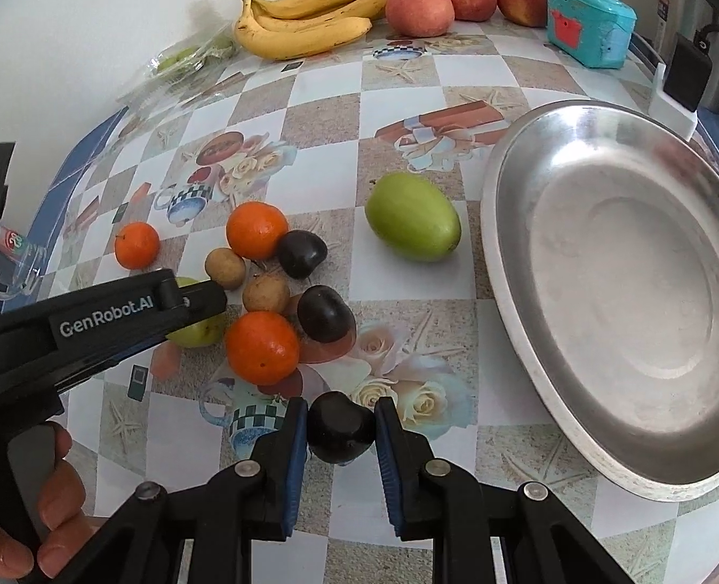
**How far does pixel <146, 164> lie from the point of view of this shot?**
29.2 cm from the camera.

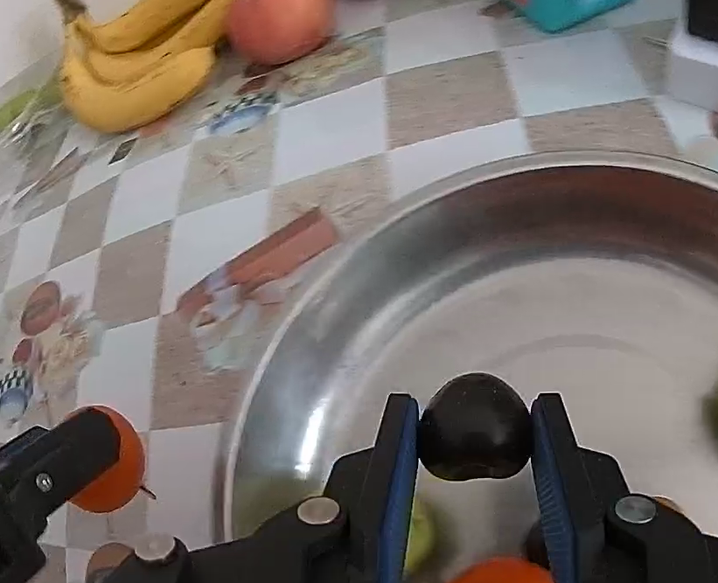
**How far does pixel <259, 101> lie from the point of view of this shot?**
32.3 cm from the camera.

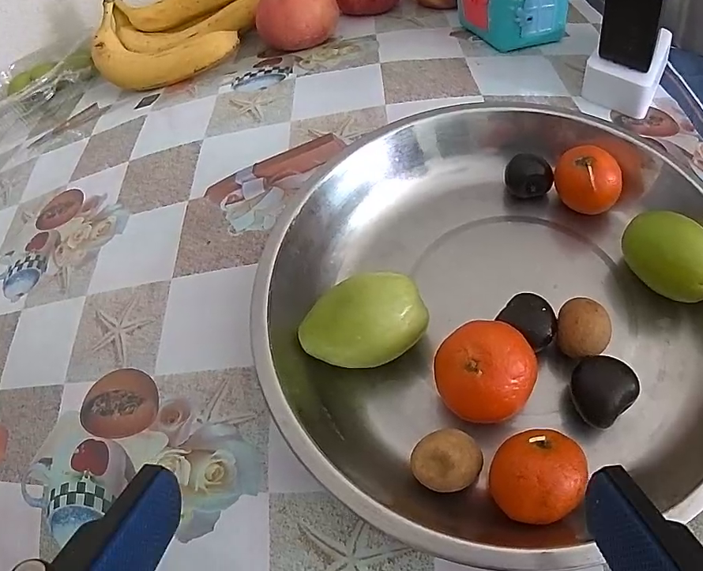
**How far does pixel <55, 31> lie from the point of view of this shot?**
46.7 cm from the camera.

